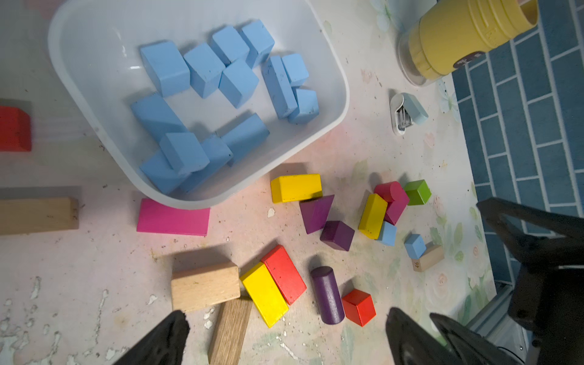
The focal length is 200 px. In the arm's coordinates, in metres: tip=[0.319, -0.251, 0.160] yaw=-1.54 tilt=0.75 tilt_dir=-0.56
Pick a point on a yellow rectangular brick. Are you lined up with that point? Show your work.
Yellow rectangular brick: pixel (258, 282)
Spot straight below the gripper: (229, 266)
Offset right in the image: about 0.035 m
Offset up in the image: about -0.020 m
Image right, in the arm's axes = (cos(yaw), sin(yaw)) = (cos(-1.54), sin(-1.54)) = (0.031, -1.000)
Image up, in the arm's axes = (-sin(yaw), cos(yaw)) = (1.000, 0.031)
Move = offset right * image right + offset up * image up = 0.035 * (0.031, -1.000) + (-0.020) * (1.000, 0.031) = (-0.019, -0.036) m
Target = tip + move = (0.319, -0.251) + (-0.019, -0.036) = (0.300, -0.287) m
Length of the move = sqrt((-0.019)^2 + (-0.036)^2) = 0.041 m
Lined up (within 0.02 m)? 0.041 >= 0.02, so no
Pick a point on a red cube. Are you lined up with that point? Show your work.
Red cube: pixel (357, 300)
Spot straight below the gripper: (229, 266)
Offset right in the image: about 0.171 m
Offset up in the image: about -0.056 m
Image right, in the arm's axes = (cos(yaw), sin(yaw)) = (cos(-1.54), sin(-1.54)) = (0.031, -1.000)
Image up, in the arm's axes = (-sin(yaw), cos(yaw)) = (1.000, 0.031)
Move = offset right * image right + offset up * image up = 0.171 * (0.031, -1.000) + (-0.056) * (1.000, 0.031) = (-0.051, -0.173) m
Target = tip + move = (0.319, -0.251) + (-0.051, -0.173) = (0.268, -0.424) m
Length of the move = sqrt((-0.051)^2 + (-0.173)^2) = 0.180 m
Lined up (within 0.02 m)? 0.180 >= 0.02, so no
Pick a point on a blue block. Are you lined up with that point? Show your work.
Blue block: pixel (167, 69)
Spot straight below the gripper: (229, 266)
Offset right in the image: about -0.063 m
Offset up in the image: about 0.171 m
Image right, in the arm's axes = (cos(yaw), sin(yaw)) = (cos(-1.54), sin(-1.54)) = (0.031, -1.000)
Image up, in the arm's axes = (-sin(yaw), cos(yaw)) = (1.000, 0.031)
Move = offset right * image right + offset up * image up = -0.063 * (0.031, -1.000) + 0.171 * (1.000, 0.031) = (0.169, 0.068) m
Target = tip + move = (0.319, -0.251) + (0.169, 0.068) = (0.488, -0.183) m
Length of the move = sqrt(0.169^2 + 0.068^2) = 0.182 m
Lined up (within 0.02 m)? 0.182 >= 0.02, so no
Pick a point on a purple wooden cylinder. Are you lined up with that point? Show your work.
Purple wooden cylinder: pixel (327, 293)
Spot straight below the gripper: (229, 266)
Offset right in the image: about 0.119 m
Offset up in the image: about -0.040 m
Image right, in the arm's axes = (cos(yaw), sin(yaw)) = (cos(-1.54), sin(-1.54)) = (0.031, -1.000)
Image up, in the arm's axes = (-sin(yaw), cos(yaw)) = (1.000, 0.031)
Move = offset right * image right + offset up * image up = 0.119 * (0.031, -1.000) + (-0.040) * (1.000, 0.031) = (-0.036, -0.120) m
Target = tip + move = (0.319, -0.251) + (-0.036, -0.120) = (0.283, -0.371) m
Length of the move = sqrt((-0.036)^2 + (-0.120)^2) = 0.125 m
Lined up (within 0.02 m)? 0.125 >= 0.02, so no
